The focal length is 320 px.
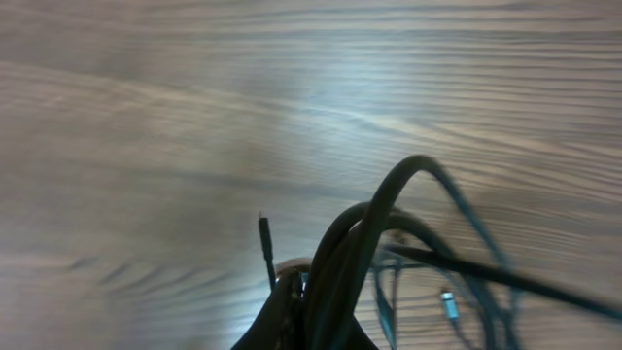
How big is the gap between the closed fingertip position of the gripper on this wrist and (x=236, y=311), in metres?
0.242

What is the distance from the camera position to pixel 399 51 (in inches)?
11.23

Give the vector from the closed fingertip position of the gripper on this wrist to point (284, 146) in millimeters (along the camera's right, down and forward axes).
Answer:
(-24, -60, 192)

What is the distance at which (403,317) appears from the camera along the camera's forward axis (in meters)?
0.319

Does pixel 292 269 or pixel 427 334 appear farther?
pixel 427 334

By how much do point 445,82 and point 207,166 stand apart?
232 millimetres

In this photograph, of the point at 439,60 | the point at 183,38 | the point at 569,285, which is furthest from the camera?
the point at 569,285

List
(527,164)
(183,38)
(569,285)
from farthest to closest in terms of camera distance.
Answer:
1. (569,285)
2. (527,164)
3. (183,38)

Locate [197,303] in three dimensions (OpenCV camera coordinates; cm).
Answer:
(-10.9, 12.3, 30.0)

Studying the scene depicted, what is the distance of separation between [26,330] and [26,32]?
0.265m

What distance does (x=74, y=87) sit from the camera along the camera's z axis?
0.267 metres

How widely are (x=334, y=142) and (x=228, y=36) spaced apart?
0.428 ft

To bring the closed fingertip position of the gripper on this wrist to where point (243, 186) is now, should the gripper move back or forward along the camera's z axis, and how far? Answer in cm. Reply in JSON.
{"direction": "forward", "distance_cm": 19.4}

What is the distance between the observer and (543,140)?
30.7cm

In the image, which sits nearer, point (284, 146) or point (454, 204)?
point (284, 146)

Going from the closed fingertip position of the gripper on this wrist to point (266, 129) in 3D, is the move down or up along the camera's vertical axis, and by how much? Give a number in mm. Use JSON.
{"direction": "up", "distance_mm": 75}

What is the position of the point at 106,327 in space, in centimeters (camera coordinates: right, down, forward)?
(-19.5, 14.4, 29.6)

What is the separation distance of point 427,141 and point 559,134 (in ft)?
0.445

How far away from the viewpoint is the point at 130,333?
0.299 m

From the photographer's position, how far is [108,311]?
0.294 m

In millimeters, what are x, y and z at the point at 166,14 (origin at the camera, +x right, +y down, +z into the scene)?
(-123, -137, 265)

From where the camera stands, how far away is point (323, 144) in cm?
29.0

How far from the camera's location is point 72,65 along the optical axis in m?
0.265

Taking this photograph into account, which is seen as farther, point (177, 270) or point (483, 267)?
point (483, 267)

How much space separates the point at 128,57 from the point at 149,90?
3.1 cm

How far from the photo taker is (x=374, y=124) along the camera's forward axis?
0.292 m

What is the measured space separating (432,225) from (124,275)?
0.972ft
